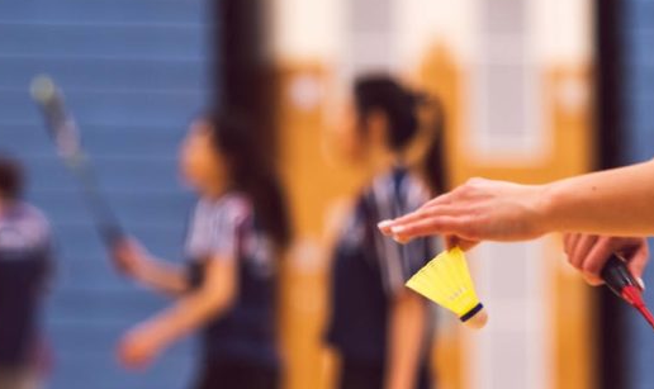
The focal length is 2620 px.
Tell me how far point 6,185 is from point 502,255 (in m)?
6.88

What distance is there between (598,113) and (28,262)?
770cm

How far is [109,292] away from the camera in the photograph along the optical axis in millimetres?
18968

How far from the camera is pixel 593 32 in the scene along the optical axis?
20.1 meters

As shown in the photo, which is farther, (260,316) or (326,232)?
(326,232)

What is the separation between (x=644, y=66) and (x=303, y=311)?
126 inches

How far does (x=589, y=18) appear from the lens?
785 inches

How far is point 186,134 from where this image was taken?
62.9ft

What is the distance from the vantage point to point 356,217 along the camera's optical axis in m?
8.39

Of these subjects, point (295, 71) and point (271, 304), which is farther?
point (295, 71)

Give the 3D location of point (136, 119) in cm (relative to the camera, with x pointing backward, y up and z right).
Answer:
(-1915, 54, -139)

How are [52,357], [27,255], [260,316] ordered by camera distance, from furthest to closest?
[52,357] → [27,255] → [260,316]

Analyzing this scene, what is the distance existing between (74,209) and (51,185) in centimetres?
24

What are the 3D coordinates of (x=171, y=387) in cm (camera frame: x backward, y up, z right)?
(-1898, -139, -112)

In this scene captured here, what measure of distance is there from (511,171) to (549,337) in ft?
4.16

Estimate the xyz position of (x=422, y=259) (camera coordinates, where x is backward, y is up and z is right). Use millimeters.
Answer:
(-7718, -190, 282)

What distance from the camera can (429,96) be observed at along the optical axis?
8538 millimetres

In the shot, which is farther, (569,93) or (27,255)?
(569,93)

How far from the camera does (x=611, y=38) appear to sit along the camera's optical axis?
2018 centimetres

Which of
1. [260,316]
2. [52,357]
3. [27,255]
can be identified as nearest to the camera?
[260,316]

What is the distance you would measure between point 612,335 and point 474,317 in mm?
16742

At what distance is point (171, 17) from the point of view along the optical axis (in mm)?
19215

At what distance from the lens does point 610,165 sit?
2014 cm
